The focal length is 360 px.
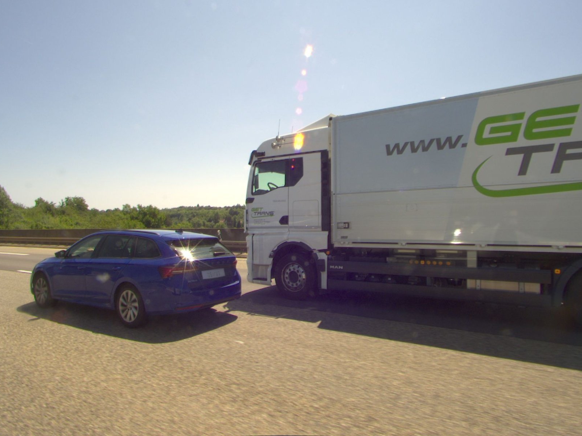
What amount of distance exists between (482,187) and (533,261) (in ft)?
4.89

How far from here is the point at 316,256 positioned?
313 inches

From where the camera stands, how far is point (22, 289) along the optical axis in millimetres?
8633

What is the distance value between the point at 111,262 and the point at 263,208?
3387 millimetres

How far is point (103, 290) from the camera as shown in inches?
222

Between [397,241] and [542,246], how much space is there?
211 cm

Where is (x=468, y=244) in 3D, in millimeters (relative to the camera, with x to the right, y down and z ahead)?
(2876, 413, 5881)

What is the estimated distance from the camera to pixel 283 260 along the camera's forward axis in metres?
8.17

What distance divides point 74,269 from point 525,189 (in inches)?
295

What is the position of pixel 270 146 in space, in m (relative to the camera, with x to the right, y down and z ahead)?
(-0.49, -1.55, 8.14)

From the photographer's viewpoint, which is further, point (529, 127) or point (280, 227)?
point (280, 227)

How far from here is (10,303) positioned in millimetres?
6979

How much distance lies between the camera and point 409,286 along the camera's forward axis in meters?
7.00

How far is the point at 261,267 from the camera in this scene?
8204 millimetres

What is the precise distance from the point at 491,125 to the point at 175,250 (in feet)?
17.3

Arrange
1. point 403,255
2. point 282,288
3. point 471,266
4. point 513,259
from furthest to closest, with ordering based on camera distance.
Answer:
point 282,288, point 403,255, point 471,266, point 513,259

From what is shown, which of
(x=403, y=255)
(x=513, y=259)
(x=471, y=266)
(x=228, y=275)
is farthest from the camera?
(x=403, y=255)

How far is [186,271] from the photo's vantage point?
494 cm

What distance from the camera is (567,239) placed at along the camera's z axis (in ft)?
17.9

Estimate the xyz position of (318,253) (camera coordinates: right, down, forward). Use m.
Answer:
(0.59, 0.75, 7.85)

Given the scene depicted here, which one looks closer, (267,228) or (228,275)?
(228,275)

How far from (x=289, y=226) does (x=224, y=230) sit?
536 inches

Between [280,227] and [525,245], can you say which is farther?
[280,227]
